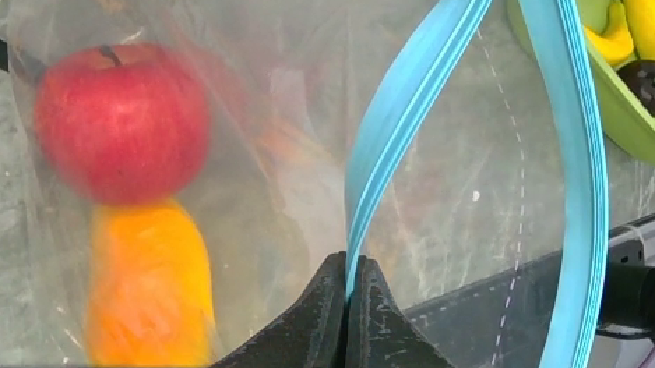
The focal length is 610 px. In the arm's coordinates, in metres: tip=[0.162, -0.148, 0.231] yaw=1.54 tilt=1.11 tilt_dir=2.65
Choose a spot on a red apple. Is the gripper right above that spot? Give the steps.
Red apple: at (122, 113)
Spot straight below the gripper: (110, 243)
Offset right in the image: about -0.008 m
Offset up in the image: about 0.057 m
Image right, in the arm's axes = (cos(yaw), sin(yaw)) = (cos(1.54), sin(1.54)) = (0.031, 1.000)
Image up, in the arm's axes = (-sin(yaw), cos(yaw)) = (-1.000, 0.031)
Move = offset right * image right + offset up * image up = -0.008 * (0.031, 1.000) + 0.057 * (-1.000, 0.031) = (-0.057, -0.006) m
Target = tip + move = (0.162, -0.148) + (-0.057, -0.006) = (0.105, -0.154) m
Length of the move = sqrt((-0.057)^2 + (-0.006)^2) = 0.057 m
Lined up (within 0.02 m)? 0.057 >= 0.02, so no
